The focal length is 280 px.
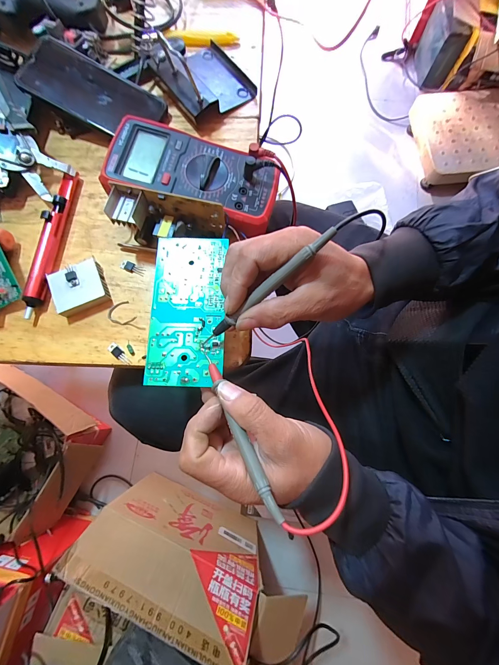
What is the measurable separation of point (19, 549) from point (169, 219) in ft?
2.41

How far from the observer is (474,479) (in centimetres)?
25.1

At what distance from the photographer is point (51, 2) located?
357 millimetres

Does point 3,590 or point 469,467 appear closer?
point 469,467

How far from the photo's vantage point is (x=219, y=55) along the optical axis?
1.280 feet

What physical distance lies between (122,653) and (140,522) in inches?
6.24

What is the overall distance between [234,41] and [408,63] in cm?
115.0

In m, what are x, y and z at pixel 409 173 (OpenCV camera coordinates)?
(0.553, -0.549, 0.983)

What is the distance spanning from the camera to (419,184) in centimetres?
96.9

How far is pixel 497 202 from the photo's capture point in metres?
0.27

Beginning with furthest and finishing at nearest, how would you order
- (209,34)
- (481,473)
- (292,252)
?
(209,34), (481,473), (292,252)

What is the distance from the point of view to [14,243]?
1.070 ft

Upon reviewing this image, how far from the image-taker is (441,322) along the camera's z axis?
316 millimetres

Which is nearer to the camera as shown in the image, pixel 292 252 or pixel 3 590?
pixel 292 252

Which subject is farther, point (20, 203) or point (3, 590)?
point (3, 590)

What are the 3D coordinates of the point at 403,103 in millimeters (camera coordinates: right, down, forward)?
(579, -860, 1065)

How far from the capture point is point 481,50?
2.897ft

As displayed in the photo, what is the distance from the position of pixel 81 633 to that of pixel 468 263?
752 mm

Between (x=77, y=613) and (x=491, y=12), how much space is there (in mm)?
1871

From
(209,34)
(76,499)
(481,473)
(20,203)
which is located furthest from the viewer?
(76,499)

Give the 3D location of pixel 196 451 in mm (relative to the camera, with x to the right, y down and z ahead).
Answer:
(-38, 83, 199)

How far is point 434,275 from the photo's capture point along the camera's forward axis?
268mm

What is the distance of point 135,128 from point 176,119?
0.09 metres
